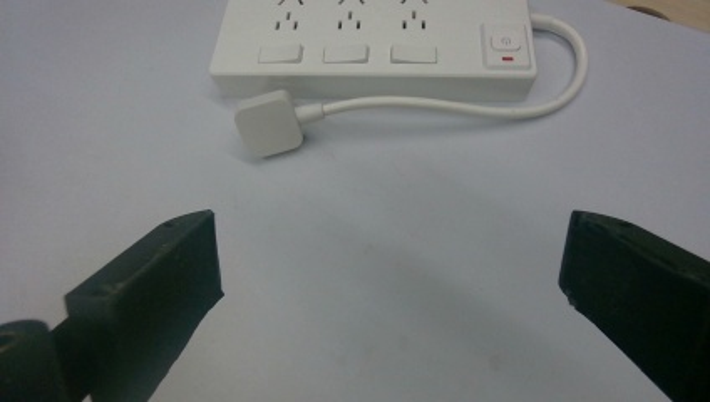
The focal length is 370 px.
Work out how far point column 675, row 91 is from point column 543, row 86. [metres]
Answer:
about 0.081 metres
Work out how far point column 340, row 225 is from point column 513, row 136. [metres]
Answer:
about 0.124 metres
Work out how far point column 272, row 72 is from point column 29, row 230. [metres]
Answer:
about 0.189 metres
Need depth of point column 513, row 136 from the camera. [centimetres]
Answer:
about 23.2 centimetres
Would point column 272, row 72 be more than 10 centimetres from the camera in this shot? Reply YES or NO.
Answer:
YES
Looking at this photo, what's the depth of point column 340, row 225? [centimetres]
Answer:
about 22.0 centimetres
